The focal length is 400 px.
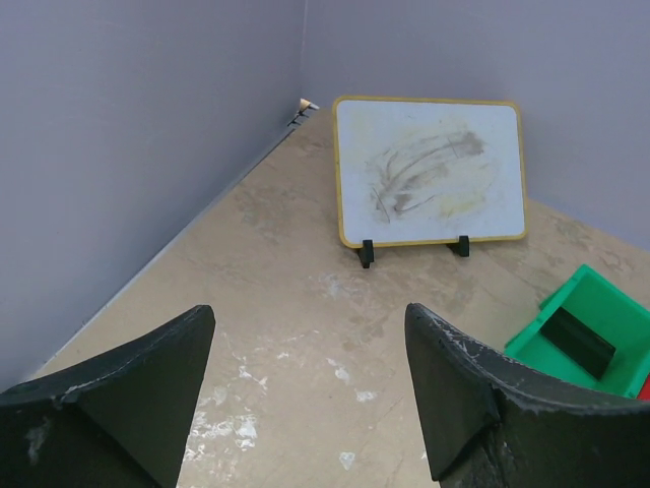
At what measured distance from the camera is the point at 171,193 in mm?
536

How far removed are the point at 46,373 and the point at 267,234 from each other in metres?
0.312

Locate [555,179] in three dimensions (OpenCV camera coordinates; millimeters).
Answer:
(373, -113, 650)

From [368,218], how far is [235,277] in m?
0.198

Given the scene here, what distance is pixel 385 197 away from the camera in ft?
1.823

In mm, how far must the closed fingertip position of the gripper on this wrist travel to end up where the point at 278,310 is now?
370

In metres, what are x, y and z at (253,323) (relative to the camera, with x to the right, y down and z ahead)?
(-0.096, 0.095, 0.495)

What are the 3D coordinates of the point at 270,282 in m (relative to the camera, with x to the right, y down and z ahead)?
(-0.080, 0.046, 0.533)

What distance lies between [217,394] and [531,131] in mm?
589

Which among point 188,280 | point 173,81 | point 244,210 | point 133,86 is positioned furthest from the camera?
point 244,210

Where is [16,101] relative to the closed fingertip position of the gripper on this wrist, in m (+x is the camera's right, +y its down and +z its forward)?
(-0.243, -0.142, 0.165)

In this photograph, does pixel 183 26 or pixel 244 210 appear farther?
pixel 244 210

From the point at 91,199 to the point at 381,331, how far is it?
36.9cm

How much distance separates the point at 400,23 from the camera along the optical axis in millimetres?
597

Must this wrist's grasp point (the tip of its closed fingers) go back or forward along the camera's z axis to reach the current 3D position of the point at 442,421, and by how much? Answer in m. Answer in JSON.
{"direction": "back", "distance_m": 0.045}

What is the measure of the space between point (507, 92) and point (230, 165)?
44.4 cm

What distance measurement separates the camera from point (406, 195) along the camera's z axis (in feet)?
1.846

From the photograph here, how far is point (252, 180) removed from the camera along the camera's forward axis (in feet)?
2.094

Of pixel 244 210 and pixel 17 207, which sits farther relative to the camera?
pixel 244 210

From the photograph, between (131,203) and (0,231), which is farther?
(131,203)

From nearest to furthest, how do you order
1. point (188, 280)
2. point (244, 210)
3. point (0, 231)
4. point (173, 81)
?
point (0, 231)
point (173, 81)
point (188, 280)
point (244, 210)

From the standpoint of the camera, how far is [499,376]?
0.081 meters

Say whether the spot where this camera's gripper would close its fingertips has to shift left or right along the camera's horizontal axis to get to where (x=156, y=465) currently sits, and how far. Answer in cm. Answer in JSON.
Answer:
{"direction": "left", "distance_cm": 3.5}

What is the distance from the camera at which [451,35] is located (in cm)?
57.4

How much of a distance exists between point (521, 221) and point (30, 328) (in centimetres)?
65.4

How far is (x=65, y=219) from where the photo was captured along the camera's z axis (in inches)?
15.78

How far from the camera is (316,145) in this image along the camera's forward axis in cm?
70.4
